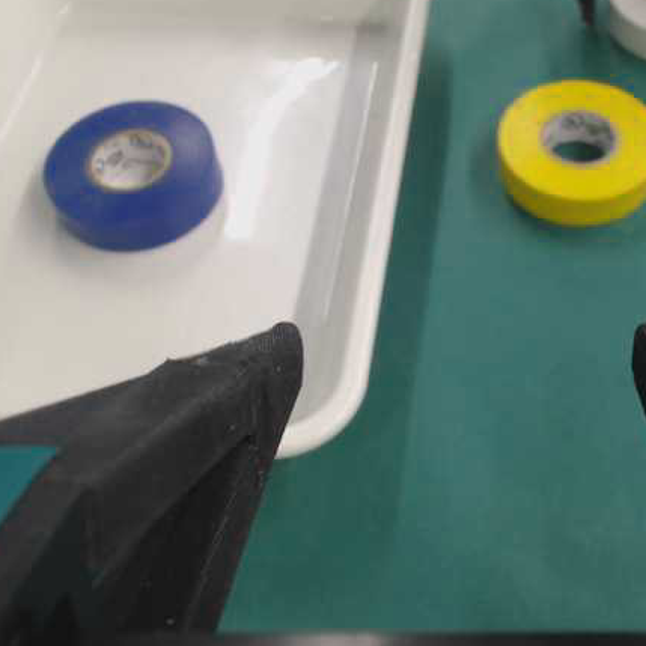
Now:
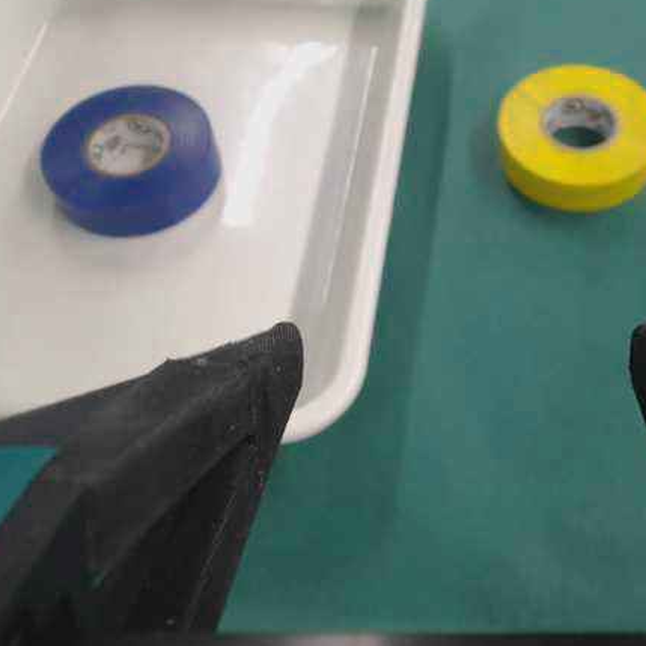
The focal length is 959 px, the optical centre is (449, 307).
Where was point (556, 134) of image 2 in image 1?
[556, 149]
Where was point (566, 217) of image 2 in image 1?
[566, 230]
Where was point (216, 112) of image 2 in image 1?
[217, 127]
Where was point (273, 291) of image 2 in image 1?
[274, 303]
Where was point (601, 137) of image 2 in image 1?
[601, 152]
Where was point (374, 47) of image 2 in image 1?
[375, 62]
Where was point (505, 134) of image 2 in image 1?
[505, 149]
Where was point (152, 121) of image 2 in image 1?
[155, 136]
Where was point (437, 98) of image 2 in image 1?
[438, 113]
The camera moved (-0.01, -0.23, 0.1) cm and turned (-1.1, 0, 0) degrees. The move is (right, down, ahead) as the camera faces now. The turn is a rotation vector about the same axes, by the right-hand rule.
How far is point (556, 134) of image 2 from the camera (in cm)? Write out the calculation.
In image 1: (556, 149)
Lens distortion: small
Without the rotation = (556, 149) rotated by (1.1, 0, 0) degrees = (556, 130)
Parallax in y = 130 - 134 = -4 px, too small to triangulate
Depth by eye ≈ 45.2 cm
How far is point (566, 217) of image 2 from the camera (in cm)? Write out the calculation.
In image 1: (566, 230)
Lens distortion: small
Without the rotation = (566, 230) rotated by (1.1, 0, 0) degrees = (566, 211)
Parallax in y = 211 - 217 = -6 px, too small to triangulate
Depth by eye ≈ 43.0 cm
